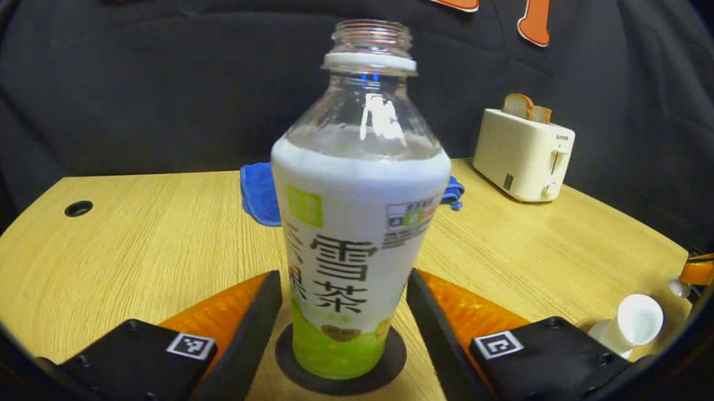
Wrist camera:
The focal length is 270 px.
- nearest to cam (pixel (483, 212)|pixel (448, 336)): pixel (448, 336)
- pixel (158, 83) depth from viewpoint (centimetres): 32.1
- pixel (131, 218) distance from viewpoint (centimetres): 27.4
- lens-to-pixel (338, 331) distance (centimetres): 11.2
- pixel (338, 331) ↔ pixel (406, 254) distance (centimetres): 5.8
